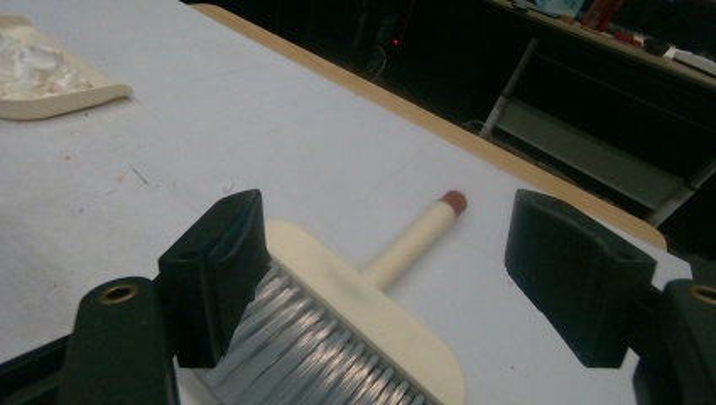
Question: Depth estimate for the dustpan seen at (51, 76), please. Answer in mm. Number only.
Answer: 306

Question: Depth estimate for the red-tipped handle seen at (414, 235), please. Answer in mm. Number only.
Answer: 277

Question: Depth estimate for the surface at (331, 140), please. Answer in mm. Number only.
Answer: 376

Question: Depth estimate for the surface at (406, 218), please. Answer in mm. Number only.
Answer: 314

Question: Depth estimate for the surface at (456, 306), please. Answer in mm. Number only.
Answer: 256

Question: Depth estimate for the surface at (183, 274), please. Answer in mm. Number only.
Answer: 66

